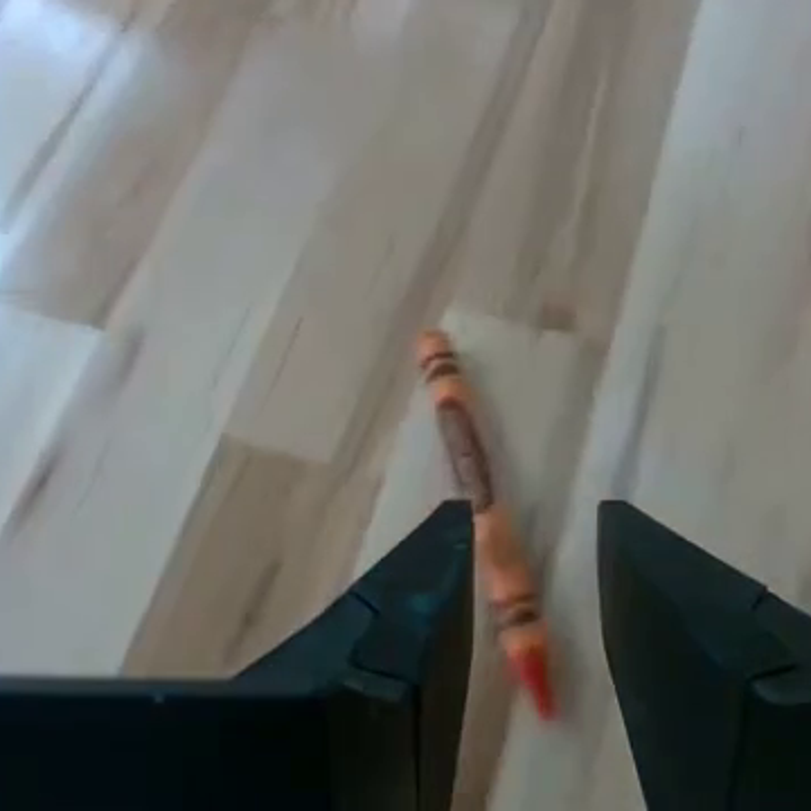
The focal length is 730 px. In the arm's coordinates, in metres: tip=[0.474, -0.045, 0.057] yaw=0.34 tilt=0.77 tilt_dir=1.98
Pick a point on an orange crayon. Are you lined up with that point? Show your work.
Orange crayon: pixel (503, 566)
Going straight down, the gripper lands at: (539, 601)
Error right in the image ≈ -0.008 m
Error up in the image ≈ 0.008 m
Image right, in the arm's axes = (cos(yaw), sin(yaw)) = (cos(0.34), sin(0.34)) = (0.943, 0.333)
Image up, in the arm's axes = (-sin(yaw), cos(yaw)) = (-0.333, 0.943)
Move = error right × image right + error up × image up = -0.008 × (0.943, 0.333) + 0.008 × (-0.333, 0.943) = (-0.010, 0.005) m
Goal = tip + move = (0.474, -0.045) + (-0.010, 0.005) = (0.464, -0.040) m
Length of the move = √((-0.010)² + 0.005²) = 0.011 m
Lined up (within 0.02 m)? 0.011 < 0.02, so yes
